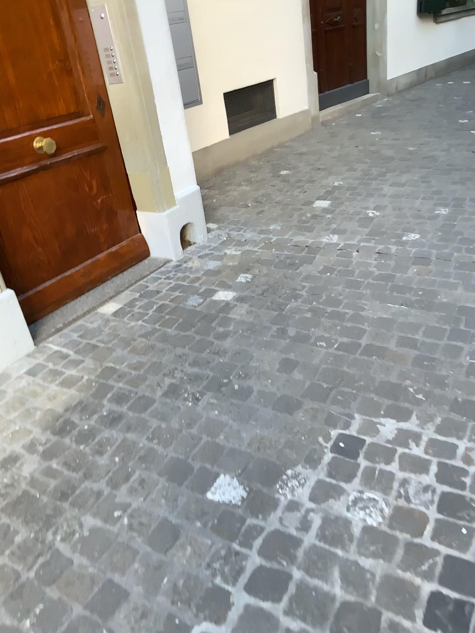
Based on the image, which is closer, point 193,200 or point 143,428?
point 143,428

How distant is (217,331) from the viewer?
242cm

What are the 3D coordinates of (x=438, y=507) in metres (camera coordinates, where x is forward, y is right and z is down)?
(1.46, 0.56, 0.55)

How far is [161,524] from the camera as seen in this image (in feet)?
5.02

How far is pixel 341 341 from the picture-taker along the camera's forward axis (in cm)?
223

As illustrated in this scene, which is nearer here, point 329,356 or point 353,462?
point 353,462

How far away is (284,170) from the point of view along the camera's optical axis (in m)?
4.43

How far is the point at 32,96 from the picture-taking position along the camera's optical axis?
2.48 meters

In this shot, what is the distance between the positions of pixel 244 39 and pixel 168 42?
184 cm

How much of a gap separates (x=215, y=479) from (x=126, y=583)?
395mm

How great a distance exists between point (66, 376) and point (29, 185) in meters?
0.96

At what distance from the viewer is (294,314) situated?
97.2 inches

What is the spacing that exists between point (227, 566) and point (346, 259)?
1894 millimetres

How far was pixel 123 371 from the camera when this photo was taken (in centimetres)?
224

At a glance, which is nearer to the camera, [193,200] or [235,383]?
[235,383]

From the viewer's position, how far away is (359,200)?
12.1 ft

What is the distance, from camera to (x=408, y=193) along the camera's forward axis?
370 centimetres

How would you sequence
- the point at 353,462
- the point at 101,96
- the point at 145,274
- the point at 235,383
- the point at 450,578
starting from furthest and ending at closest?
1. the point at 145,274
2. the point at 101,96
3. the point at 235,383
4. the point at 353,462
5. the point at 450,578

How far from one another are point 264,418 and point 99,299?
1.36 m

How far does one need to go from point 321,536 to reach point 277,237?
2144 mm

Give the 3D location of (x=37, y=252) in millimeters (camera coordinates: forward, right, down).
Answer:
(2629, -994, -287)

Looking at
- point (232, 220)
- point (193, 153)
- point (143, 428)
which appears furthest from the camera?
point (193, 153)

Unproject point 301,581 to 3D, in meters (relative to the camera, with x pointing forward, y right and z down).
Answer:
(1.32, 0.16, 0.68)
